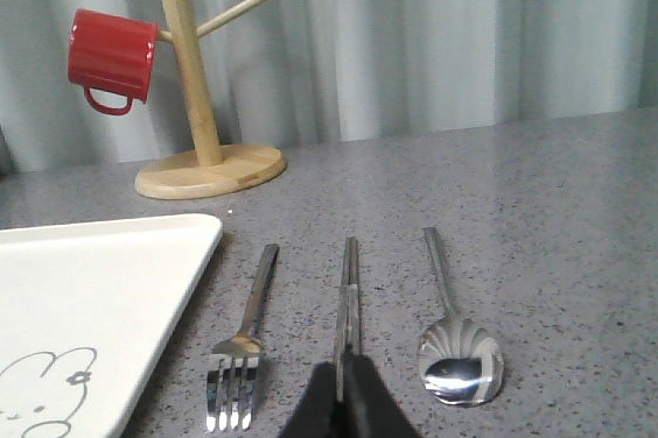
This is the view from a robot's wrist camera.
Which of the spoon and the plate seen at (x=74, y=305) sits nearer to my fingertips?
(A) the spoon
(B) the plate
(A) the spoon
